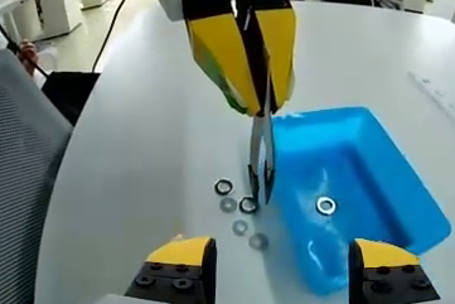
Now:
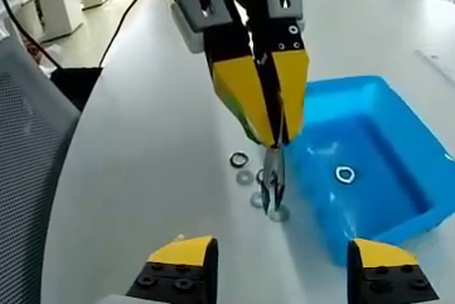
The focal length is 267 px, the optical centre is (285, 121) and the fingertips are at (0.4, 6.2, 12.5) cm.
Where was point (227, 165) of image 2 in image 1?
[212, 192]
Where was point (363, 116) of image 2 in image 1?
[347, 146]
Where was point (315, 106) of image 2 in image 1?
[301, 135]
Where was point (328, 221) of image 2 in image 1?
[307, 253]
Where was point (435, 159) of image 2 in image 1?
[415, 194]
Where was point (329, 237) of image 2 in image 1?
[307, 270]
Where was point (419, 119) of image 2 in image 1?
[400, 152]
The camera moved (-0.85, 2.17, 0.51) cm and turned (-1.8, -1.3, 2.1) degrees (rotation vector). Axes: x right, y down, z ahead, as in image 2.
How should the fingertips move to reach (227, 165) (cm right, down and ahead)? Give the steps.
In image 1: (212, 192)
Lens distortion: too large to triangulate
Depth by eye ≈ 24.5 cm
Right of the camera ≈ -5.5 cm
Down from the camera ≈ 4.1 cm
Offset = (right, down, depth) - fingertips = (-5.5, 4.1, 24.5) - (0.4, 6.2, 12.5) = (-5.9, -2.1, 12.0) cm
Between the fingers? no
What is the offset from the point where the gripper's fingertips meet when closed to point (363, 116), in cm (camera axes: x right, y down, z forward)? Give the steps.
In image 1: (347, 146)
Lens distortion: small
With the camera's turn undone = (347, 146) rotated by (1.8, 1.3, -2.1) degrees = (354, 135)
Disparity in y = 135 - 116 = 19 px
Pixels from centre = 135 - 121 = 14 px
Depth = (focal length · move down - pixels from centre · move ahead) / disparity = (267 · 2.17 - 14 · 0.51) / 19 = (579.39 - 7.14) / 19 = 572.25 / 19 = 30.1 cm
Right of the camera ≈ 9.1 cm
Down from the camera ≈ -0.6 cm
Offset = (right, down, depth) - fingertips = (9.1, -0.6, 30.1) - (0.4, 6.2, 12.5) = (8.7, -6.8, 17.6) cm
Between the fingers? no
